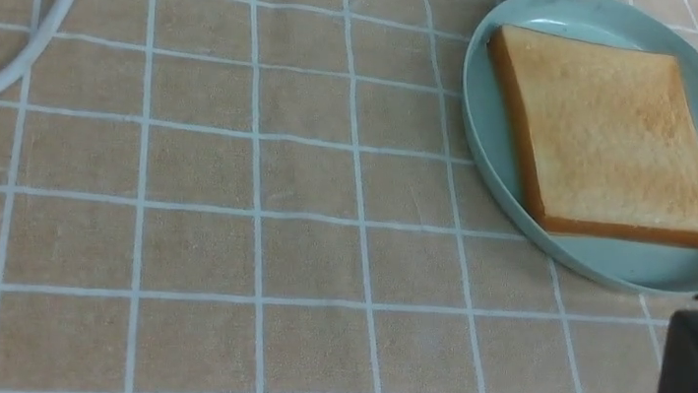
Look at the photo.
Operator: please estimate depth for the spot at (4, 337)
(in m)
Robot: 0.322
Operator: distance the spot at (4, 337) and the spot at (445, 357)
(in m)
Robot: 0.180
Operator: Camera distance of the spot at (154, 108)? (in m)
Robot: 0.384
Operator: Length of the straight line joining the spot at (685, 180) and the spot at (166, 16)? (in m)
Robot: 0.266
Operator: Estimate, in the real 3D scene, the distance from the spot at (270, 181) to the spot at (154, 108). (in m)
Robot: 0.059
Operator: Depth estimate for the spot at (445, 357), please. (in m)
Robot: 0.394
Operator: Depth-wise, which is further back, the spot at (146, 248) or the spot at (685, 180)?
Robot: spot at (685, 180)
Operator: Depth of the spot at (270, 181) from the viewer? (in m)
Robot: 0.392
